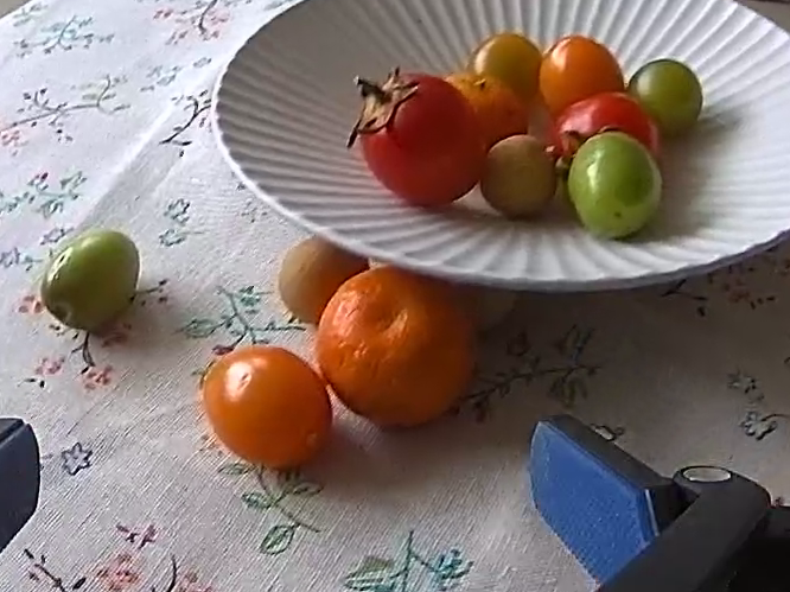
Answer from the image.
the on-screen vertical direction for getting the green fruit seen at (90, 277) to the orange tomato seen at (268, 405) is down
Along the image's vertical axis, the white plate seen at (763, 159) is displaced from the orange tomato seen at (268, 405) in this direction: up.
To place the green fruit seen at (90, 277) at the orange tomato seen at (268, 405), the robot would have to move it horizontally to the right in the image.
Moving the green fruit seen at (90, 277) over to the white plate seen at (763, 159) requires a horizontal shift in the frame to the right.
